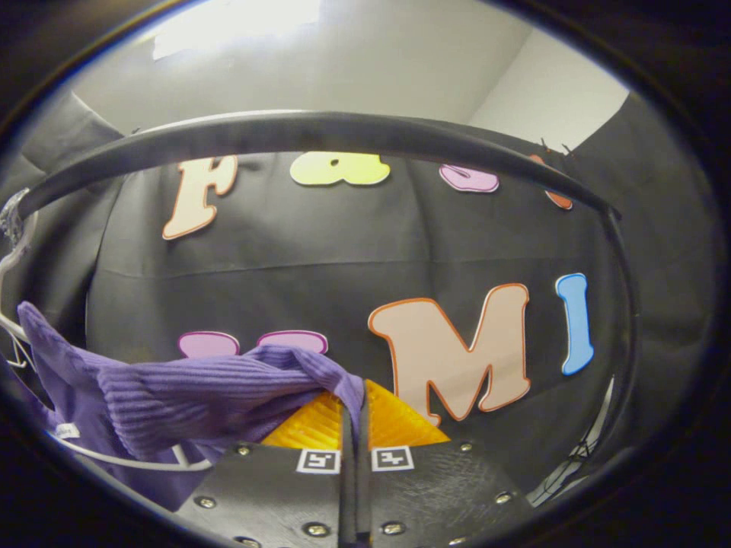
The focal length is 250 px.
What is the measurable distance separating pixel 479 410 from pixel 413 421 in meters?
0.375

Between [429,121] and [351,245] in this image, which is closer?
[351,245]

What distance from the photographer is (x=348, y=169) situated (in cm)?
50.7

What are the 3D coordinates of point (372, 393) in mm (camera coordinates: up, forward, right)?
(-72, 115, 5)

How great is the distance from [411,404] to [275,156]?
2.162 ft

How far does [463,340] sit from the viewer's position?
373 millimetres

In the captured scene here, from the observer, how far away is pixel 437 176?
0.542 metres

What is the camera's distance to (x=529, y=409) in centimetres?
34.9

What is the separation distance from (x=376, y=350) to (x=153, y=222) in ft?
1.943

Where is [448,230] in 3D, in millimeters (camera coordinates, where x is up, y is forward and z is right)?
(99, 469, 168)

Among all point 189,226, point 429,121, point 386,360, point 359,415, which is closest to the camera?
point 359,415

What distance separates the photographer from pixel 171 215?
0.418 meters

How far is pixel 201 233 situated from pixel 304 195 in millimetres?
234

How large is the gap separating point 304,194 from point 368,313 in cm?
30.1

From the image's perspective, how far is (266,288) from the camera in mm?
381

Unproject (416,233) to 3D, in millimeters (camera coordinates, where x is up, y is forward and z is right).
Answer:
(87, 450, 98)

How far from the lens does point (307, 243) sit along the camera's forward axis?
0.415 m

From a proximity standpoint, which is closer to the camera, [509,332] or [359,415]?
[359,415]

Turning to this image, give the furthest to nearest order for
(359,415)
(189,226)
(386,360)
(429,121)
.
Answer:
1. (429,121)
2. (189,226)
3. (386,360)
4. (359,415)

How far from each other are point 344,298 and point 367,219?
7.06 inches

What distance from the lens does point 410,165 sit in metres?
0.542

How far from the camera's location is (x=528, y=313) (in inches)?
16.37
